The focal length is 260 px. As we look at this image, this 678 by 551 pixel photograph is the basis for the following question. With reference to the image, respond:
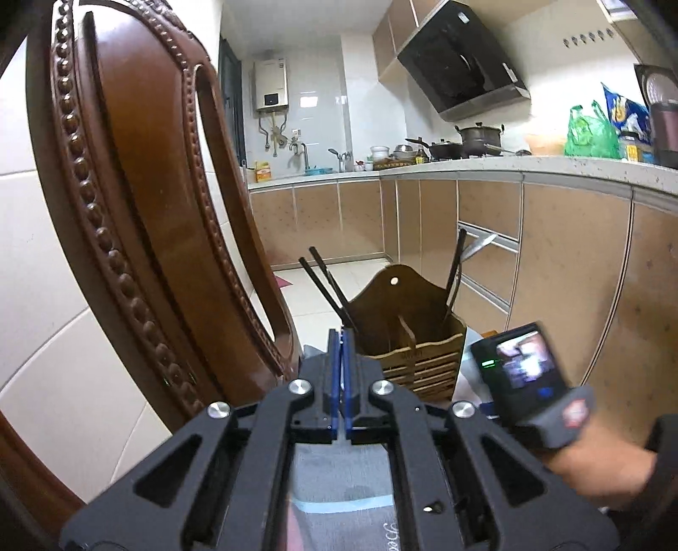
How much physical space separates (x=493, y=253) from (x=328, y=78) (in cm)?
246.0

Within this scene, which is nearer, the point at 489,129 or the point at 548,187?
the point at 548,187

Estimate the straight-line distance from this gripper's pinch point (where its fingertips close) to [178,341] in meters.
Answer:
0.102

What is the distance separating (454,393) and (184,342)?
36.3cm

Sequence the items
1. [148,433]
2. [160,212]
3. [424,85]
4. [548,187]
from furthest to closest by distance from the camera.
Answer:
1. [424,85]
2. [548,187]
3. [148,433]
4. [160,212]

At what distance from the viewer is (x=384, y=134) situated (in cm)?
219.5

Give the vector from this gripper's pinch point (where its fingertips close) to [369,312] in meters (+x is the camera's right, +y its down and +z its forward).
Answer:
(0.038, 0.019, 0.193)

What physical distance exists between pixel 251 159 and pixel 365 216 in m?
1.340

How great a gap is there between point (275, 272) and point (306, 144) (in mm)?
1320

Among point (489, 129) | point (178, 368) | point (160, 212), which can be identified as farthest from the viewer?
point (489, 129)

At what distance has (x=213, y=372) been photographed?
16.3cm

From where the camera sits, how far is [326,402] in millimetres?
78

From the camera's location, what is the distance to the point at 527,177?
2.020 ft

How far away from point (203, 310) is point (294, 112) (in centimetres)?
270.4

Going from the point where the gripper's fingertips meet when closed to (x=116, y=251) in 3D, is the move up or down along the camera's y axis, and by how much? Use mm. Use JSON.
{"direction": "up", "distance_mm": 45}

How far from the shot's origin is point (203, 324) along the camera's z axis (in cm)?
17.2

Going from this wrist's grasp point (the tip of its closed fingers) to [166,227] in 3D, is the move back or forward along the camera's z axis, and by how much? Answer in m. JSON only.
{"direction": "forward", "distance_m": 0.025}

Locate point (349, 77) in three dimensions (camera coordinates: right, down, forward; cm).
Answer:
(10.0, -182.7, 198.4)

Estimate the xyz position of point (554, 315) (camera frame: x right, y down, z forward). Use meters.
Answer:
(0.641, 0.138, 0.572)

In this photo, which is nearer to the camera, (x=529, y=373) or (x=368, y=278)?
(x=529, y=373)

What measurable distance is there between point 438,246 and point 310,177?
4.165 ft

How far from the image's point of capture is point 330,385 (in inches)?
3.37

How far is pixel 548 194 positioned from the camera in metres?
0.546

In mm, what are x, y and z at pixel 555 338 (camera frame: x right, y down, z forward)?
(652, 207, 563)

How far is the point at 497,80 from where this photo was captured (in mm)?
943

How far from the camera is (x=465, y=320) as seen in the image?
3.686 ft
